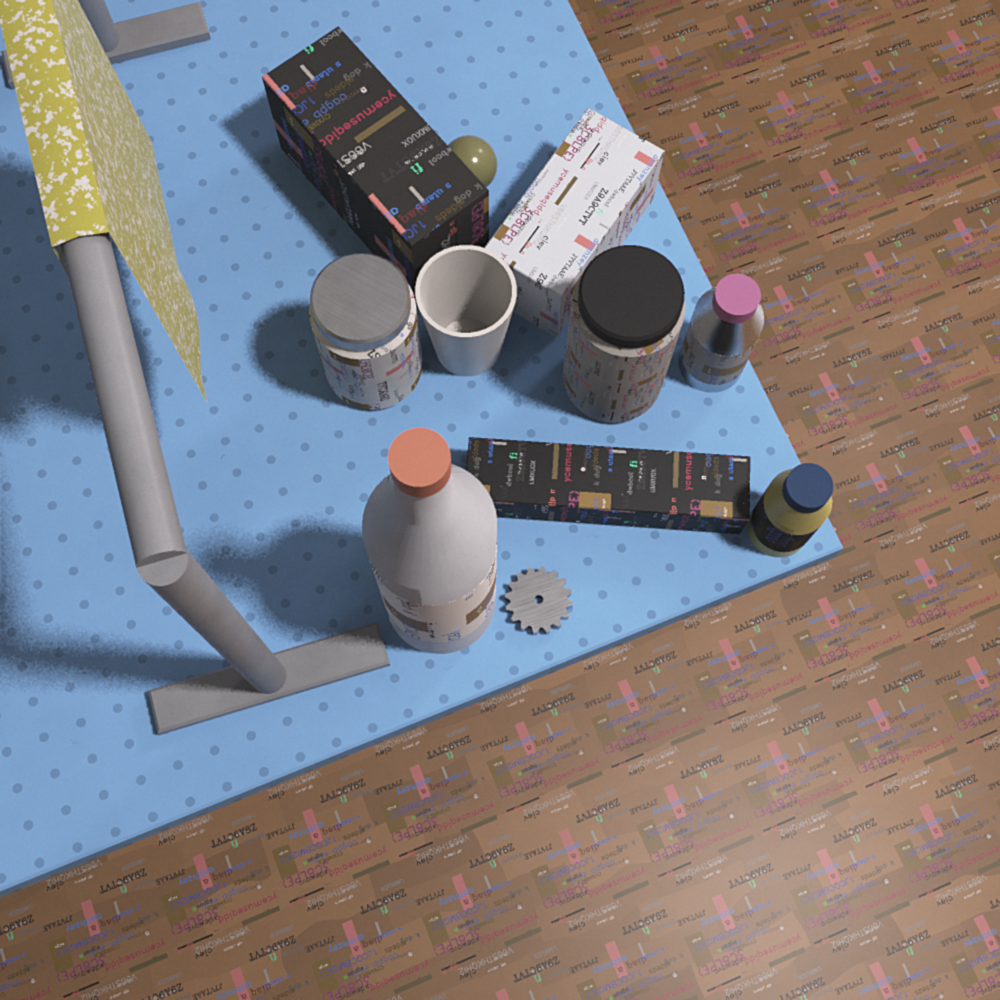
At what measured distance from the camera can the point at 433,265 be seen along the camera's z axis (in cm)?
90.0

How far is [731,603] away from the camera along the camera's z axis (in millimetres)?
1873

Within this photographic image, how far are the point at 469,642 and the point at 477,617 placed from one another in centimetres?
6.0

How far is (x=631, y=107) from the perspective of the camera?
211.4cm

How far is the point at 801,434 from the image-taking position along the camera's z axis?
6.397ft

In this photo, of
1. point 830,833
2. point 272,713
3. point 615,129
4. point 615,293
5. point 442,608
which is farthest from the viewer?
point 830,833

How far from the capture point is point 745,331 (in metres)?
0.89

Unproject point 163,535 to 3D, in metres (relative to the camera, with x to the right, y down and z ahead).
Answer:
(-0.151, 0.016, 0.593)

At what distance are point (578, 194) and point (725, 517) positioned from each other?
25.1cm

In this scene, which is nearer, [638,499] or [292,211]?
[638,499]

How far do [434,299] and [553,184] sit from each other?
0.12 m

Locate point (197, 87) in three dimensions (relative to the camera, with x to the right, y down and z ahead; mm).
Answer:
(-238, -325, 1042)

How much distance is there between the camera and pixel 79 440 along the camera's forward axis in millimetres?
953

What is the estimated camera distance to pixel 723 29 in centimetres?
215.9

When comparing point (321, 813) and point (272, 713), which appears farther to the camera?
point (321, 813)

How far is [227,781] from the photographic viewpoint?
0.88 metres

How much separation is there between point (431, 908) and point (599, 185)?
1121 mm
